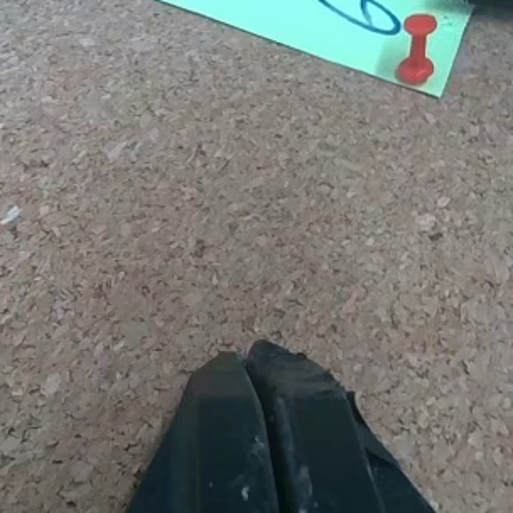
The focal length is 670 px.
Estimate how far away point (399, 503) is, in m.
0.070
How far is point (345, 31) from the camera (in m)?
0.159
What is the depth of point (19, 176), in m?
0.128
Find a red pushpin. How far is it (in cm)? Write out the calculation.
Location: (415, 71)
Edge pixels: (415, 85), (418, 14)
Apparent span = √((418 - 415)² + (85 - 14)²) = 71 px
Real span ≈ 1.5 cm
Distance from the camera = focal length · real span / apparent span = 670 · 1.5 / 71 = 14.2 cm
